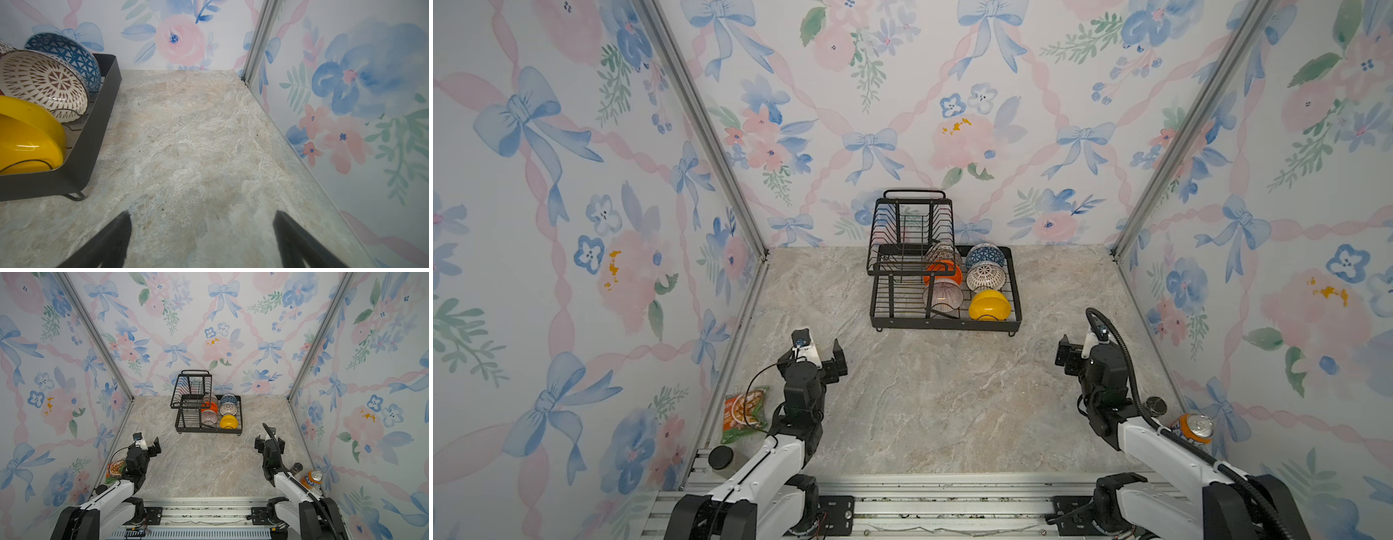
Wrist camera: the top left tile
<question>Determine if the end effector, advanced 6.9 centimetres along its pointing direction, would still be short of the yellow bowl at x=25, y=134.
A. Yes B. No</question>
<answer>A</answer>
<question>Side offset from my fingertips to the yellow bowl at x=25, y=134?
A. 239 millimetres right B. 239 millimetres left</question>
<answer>B</answer>
